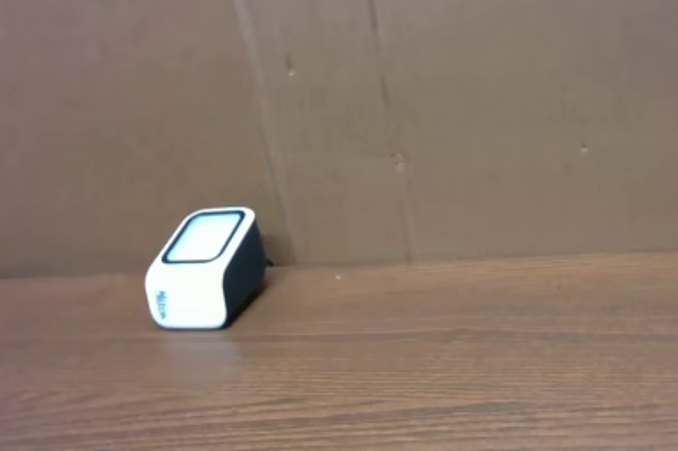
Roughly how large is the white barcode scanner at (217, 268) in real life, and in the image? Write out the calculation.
Physical size ~ 11.5 cm
Edge pixels: (150, 268), (264, 268)
Apparent size = 264 - 150 = 114 px
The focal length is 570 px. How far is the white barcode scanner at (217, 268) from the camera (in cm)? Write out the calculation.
Depth = focal length * physical size / apparent size = 570 * 11.5 / 114 = 57.5 cm
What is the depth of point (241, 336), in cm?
55.4
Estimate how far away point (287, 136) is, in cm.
63.7
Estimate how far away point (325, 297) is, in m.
0.608
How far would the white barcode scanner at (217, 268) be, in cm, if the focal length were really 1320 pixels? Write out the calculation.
Depth = focal length * physical size / apparent size = 1320 * 11.5 / 114 = 133.2 cm
